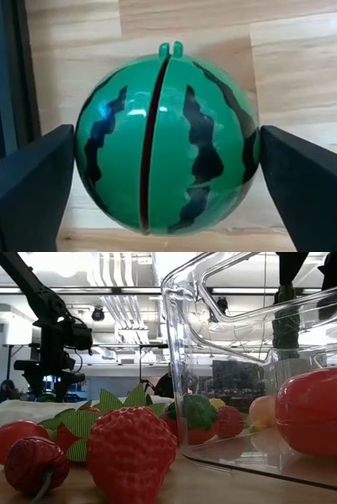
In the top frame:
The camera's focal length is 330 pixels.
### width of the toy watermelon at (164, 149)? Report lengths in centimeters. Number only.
6

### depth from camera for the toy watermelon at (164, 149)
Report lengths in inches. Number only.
4

